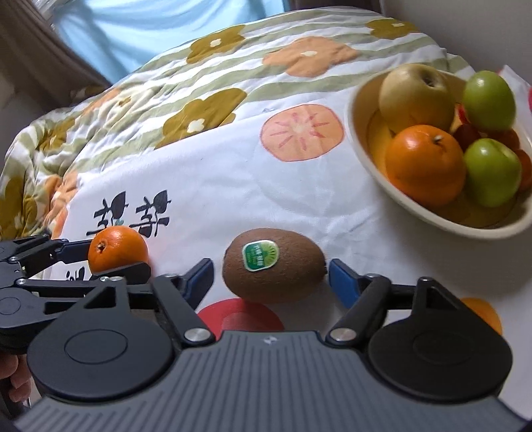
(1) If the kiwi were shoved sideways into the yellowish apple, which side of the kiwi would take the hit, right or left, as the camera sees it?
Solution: right
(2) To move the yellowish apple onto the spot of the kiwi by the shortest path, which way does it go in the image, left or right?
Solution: left
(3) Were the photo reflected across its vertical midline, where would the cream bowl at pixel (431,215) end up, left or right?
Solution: left
